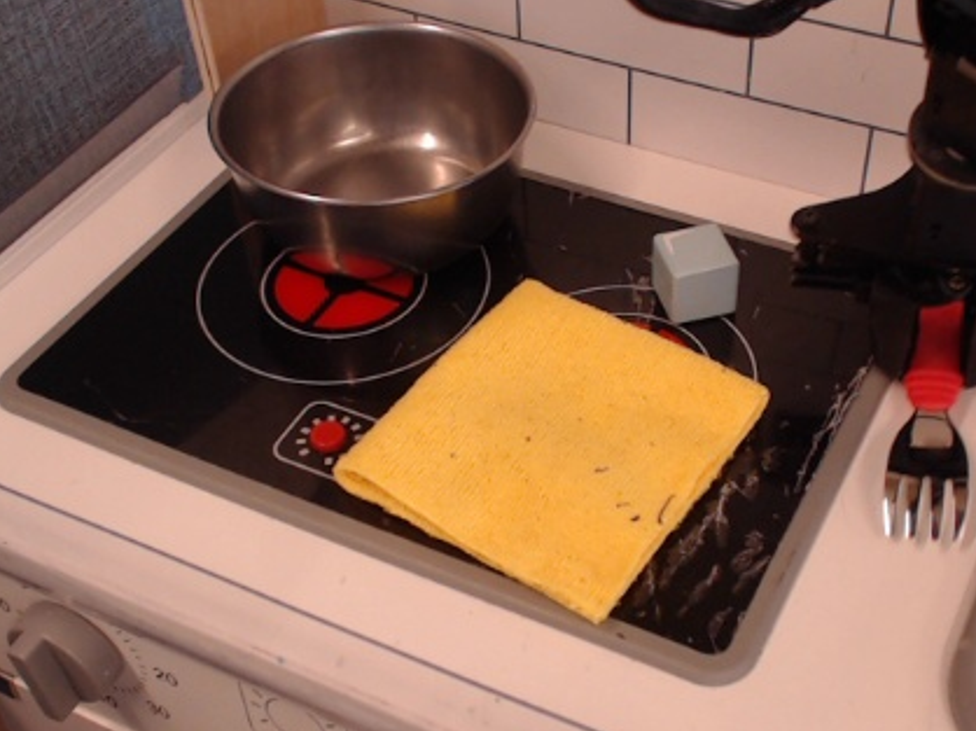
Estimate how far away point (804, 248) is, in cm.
45.7
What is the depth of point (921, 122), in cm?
40.6
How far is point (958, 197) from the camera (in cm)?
41.0
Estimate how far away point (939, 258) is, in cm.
43.4
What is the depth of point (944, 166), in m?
0.40
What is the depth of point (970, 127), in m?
0.39
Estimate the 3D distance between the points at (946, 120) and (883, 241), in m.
0.06
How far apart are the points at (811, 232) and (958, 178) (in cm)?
6.1
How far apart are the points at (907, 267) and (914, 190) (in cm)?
2.5
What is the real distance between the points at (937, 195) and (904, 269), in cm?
5.0
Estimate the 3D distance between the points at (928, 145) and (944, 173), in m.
0.01
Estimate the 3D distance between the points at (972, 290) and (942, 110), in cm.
8.2
